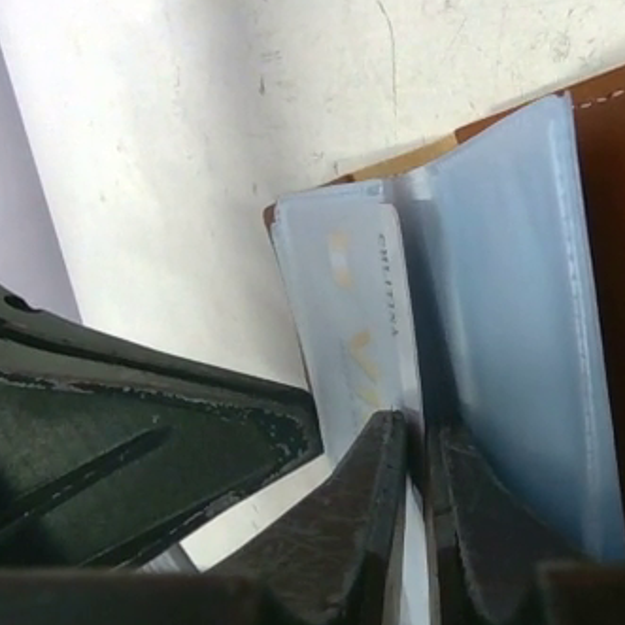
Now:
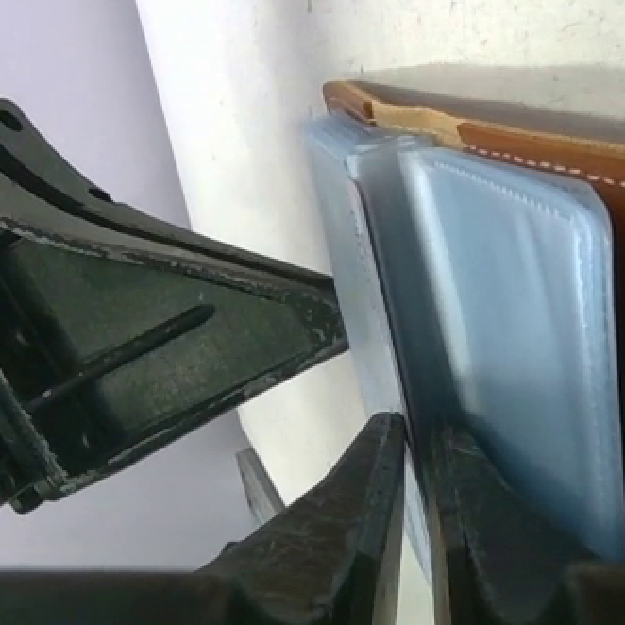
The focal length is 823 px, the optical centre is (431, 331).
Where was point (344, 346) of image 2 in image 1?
[309, 453]
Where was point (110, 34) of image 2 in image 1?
out of view
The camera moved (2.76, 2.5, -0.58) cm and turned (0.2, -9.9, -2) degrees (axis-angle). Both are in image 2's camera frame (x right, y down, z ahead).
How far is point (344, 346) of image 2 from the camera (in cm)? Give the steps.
Same point in image 1: (309, 453)
Lens distortion: small
Corrected for the turn = (309, 453) rotated by (-0.2, 9.9, 2) degrees = (448, 453)
Shift in y = 453 − 346 = 107 px
Pixels from centre = 453 − 331 = 122 px
Depth = (focal length × move down − pixels from centre × move ahead) / shift = (823 × 2.5 − 122 × (-0.58)) / 107 = (2057.5 − (-70.76)) / 107 = 2128.26 / 107 = 19.9 cm
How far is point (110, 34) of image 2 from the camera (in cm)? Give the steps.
Same point in image 1: out of view, so can't triangulate
Estimated depth ≈ 66.6 cm
